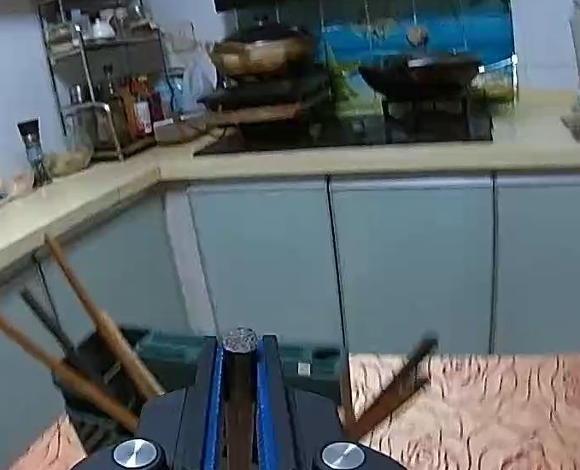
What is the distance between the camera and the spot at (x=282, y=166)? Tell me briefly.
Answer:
119.2 cm from the camera.
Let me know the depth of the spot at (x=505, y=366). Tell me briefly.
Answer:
I'd say 54.1 cm.
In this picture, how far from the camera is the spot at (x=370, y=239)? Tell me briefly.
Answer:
Depth: 118.0 cm.
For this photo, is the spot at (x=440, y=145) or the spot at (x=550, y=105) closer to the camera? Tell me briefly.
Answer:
Looks like the spot at (x=440, y=145).
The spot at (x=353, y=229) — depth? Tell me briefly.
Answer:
118.7 cm from the camera.
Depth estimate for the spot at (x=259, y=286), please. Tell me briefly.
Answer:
It's roughly 134.0 cm from the lens.
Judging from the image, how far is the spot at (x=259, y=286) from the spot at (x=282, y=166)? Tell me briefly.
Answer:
I get 32.7 cm.
